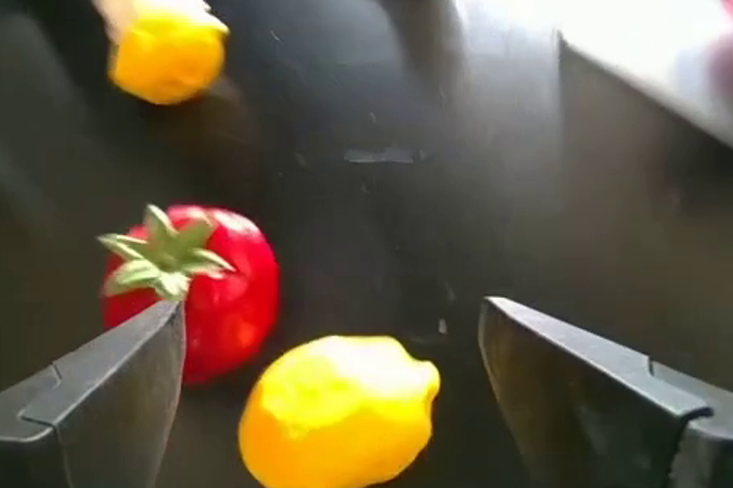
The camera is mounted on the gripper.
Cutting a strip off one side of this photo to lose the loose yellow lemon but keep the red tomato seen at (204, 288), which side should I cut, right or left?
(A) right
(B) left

A

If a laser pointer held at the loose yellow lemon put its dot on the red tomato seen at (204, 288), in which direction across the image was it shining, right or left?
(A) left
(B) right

A

